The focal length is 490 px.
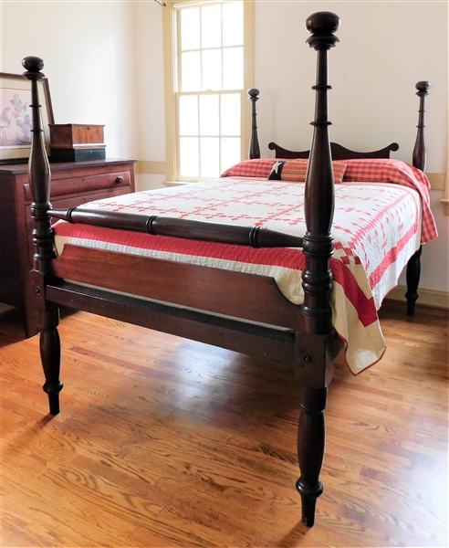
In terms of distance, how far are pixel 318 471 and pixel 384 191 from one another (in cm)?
165

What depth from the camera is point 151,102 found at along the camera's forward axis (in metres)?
4.35

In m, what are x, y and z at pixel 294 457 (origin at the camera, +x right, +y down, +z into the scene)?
(0.26, 0.69, 1.83)

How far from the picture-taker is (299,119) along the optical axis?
3.70 metres

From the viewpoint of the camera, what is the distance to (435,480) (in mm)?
1695

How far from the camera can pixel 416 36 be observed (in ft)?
10.5

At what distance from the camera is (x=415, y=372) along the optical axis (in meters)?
2.46

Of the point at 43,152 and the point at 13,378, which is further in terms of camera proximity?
the point at 13,378

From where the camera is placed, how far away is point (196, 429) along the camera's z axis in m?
2.01

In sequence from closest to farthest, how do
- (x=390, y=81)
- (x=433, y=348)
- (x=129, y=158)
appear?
(x=433, y=348)
(x=390, y=81)
(x=129, y=158)

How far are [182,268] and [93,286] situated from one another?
0.49m

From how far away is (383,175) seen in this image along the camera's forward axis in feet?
9.82

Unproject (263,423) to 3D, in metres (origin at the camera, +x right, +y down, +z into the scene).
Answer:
(0.16, 0.63, 2.05)

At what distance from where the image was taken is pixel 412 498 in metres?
1.62

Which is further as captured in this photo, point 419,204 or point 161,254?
point 419,204

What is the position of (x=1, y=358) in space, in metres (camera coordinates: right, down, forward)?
(-1.21, 0.46, 2.64)

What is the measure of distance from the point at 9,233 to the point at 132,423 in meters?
1.42

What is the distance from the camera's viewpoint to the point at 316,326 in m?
1.35

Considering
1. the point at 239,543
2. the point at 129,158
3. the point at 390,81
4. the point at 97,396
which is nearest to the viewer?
the point at 239,543

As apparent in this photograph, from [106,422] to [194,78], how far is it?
3124 millimetres

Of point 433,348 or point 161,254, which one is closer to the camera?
point 161,254

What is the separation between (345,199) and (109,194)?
179 cm

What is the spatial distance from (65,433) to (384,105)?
2883 mm
